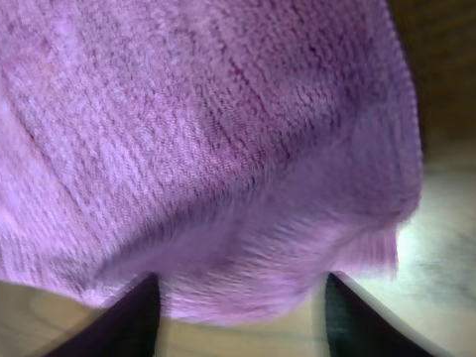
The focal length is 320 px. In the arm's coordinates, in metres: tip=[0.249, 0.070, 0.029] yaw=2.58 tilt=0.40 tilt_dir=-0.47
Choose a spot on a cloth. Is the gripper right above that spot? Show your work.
Cloth: pixel (172, 138)
Where the gripper would land: (260, 253)
Error right in the image ≈ -0.046 m
Error up in the image ≈ 0.029 m
Image right, in the arm's axes = (cos(yaw), sin(yaw)) = (cos(2.58), sin(2.58)) = (-0.846, 0.533)
Image up, in the arm's axes = (-sin(yaw), cos(yaw)) = (-0.533, -0.846)
Move = error right × image right + error up × image up = -0.046 × (-0.846, 0.533) + 0.029 × (-0.533, -0.846) = (0.023, -0.049) m
Target = tip + move = (0.249, 0.070) + (0.023, -0.049) = (0.272, 0.021) m
Distance to move = √(0.023² + (-0.049)²) = 0.054 m
Lined up (within 0.02 m)? 0.054 ≥ 0.02, so no
